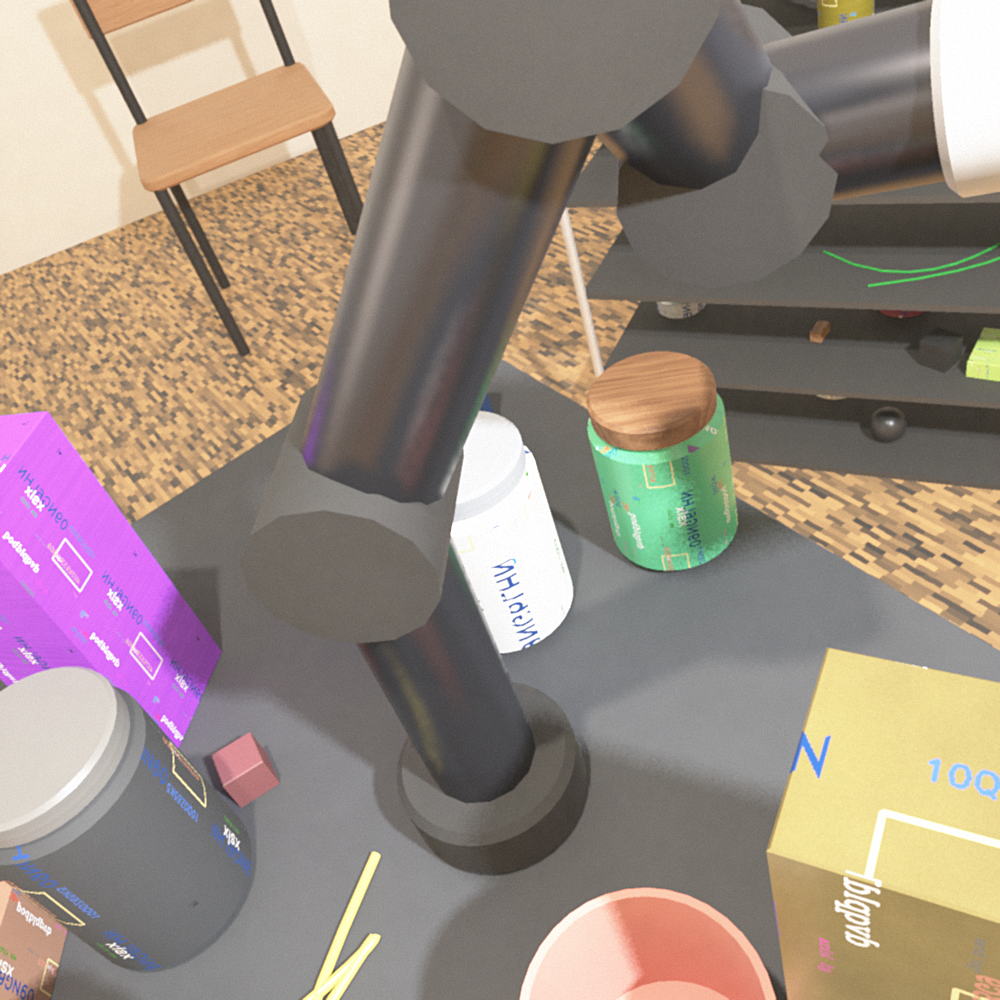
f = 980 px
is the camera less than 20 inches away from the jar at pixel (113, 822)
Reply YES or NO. YES
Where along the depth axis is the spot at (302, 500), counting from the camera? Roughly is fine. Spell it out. twelve inches
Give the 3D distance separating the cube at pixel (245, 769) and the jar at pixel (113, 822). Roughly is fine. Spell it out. four inches
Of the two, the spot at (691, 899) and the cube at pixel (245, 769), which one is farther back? the cube at pixel (245, 769)
